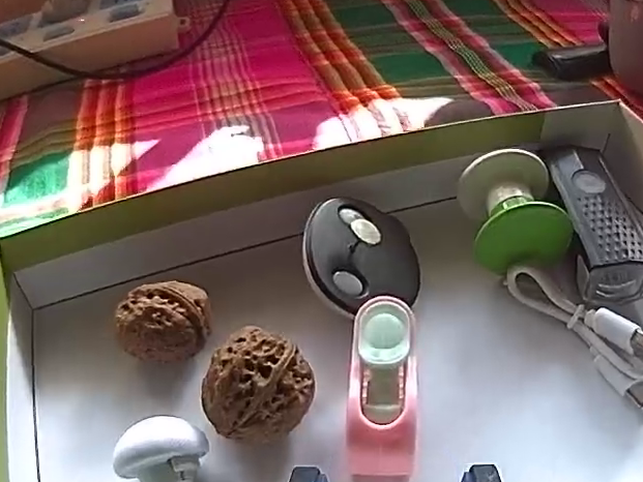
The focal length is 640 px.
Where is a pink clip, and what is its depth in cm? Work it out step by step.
Pixel: (382, 332)
Edges: (381, 297), (381, 476)
Size in the image = 476 - 297 = 179 px
True size ≈ 5.0 cm
Distance = focal length * true size / size in the image = 640 * 5.0 / 179 = 17.9 cm
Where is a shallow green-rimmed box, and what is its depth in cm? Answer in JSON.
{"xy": [515, 393], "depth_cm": 18.8}
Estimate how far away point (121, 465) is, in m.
0.15
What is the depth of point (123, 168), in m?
0.26
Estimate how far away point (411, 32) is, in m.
0.35
